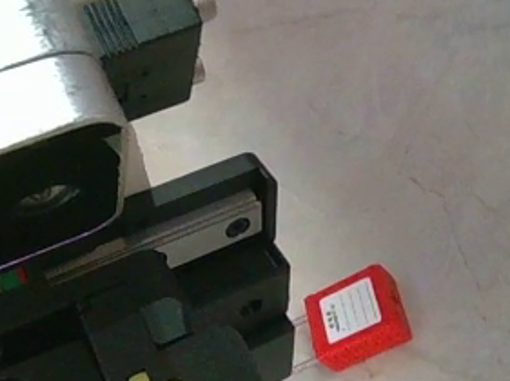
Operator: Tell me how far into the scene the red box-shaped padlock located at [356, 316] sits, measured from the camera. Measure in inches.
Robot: approximately 14 in
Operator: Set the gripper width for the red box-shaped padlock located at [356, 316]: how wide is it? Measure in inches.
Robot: approximately 2 in
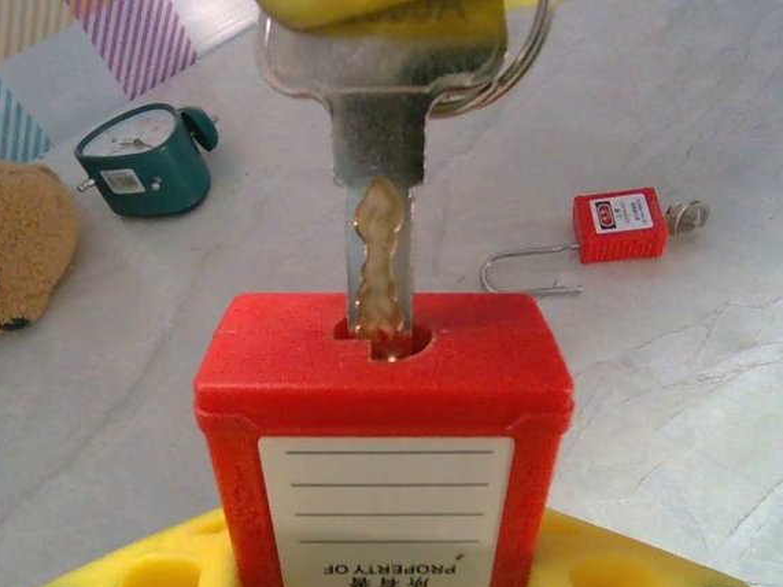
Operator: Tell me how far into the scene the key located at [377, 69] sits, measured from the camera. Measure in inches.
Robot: approximately 2 in
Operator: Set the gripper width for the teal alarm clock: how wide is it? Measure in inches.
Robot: approximately 4 in
